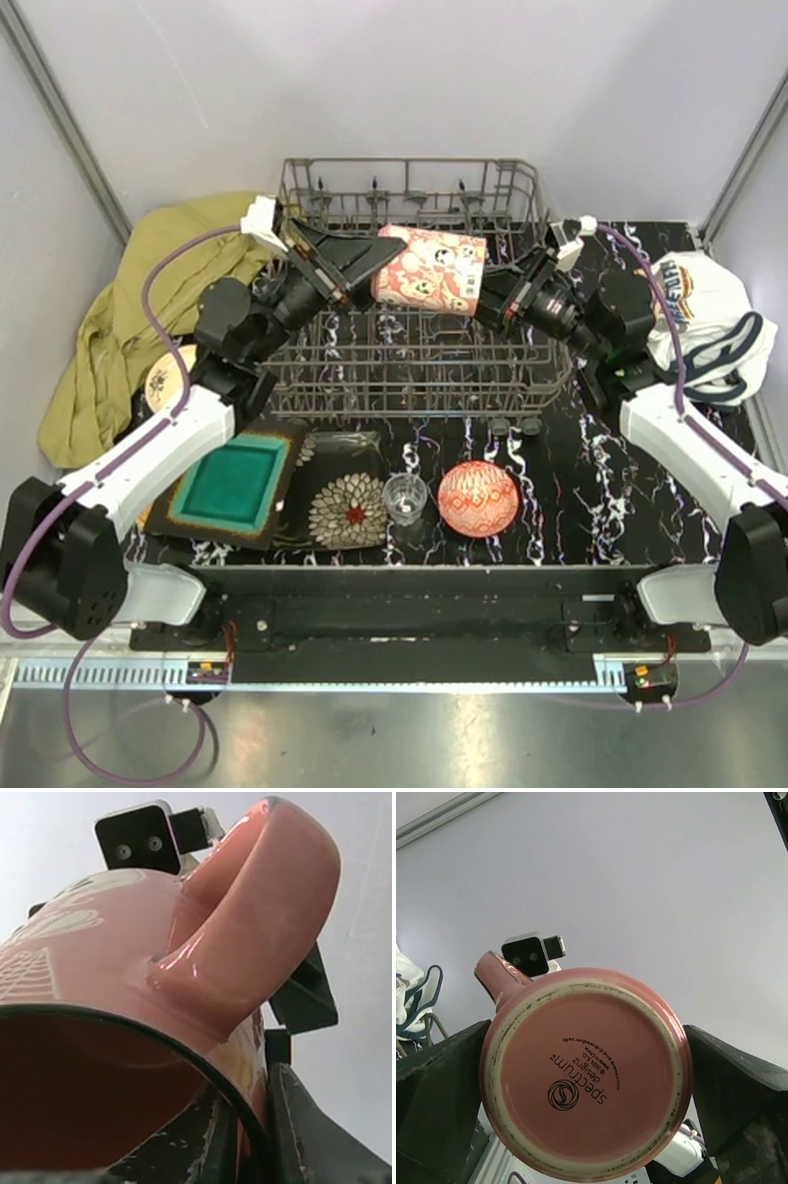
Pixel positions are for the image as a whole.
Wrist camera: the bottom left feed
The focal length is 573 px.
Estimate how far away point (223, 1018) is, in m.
0.12
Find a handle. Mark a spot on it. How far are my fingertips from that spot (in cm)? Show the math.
Where the fingertips would meet: at (251, 1072), depth ≈ 14.9 cm
Handle: at (249, 904), depth ≈ 11.5 cm
Ahead = object depth - fingertip depth = 11.5 - 14.9 = -3.4 cm
Right of the fingertips ≈ 0.0 cm
Down from the fingertips ≈ -3.8 cm
Total distance = √(ahead² + right² + down²) = √((-3.4)² + 0.0² + (-3.8)²) = 5.1 cm
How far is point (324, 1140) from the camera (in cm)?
9.1
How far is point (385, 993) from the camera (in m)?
0.82
